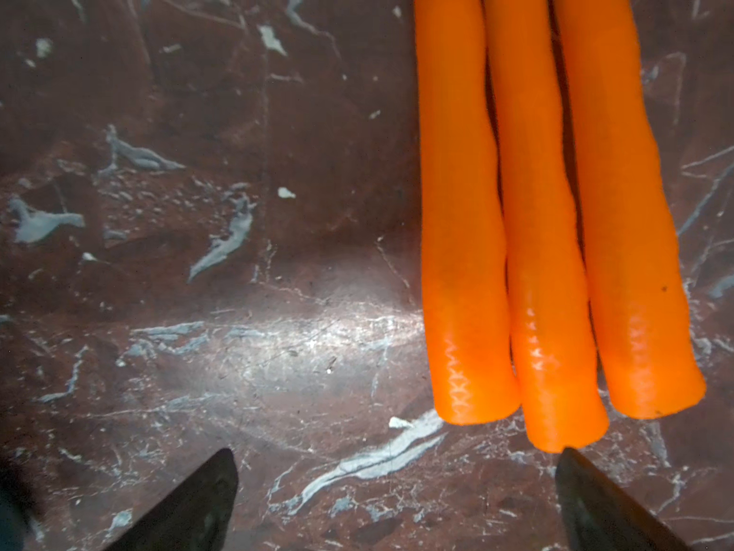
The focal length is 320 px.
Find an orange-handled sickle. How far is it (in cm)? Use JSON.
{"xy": [464, 294], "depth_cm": 10.1}
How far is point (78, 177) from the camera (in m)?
0.105
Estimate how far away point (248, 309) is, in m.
0.123
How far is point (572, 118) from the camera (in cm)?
9.6
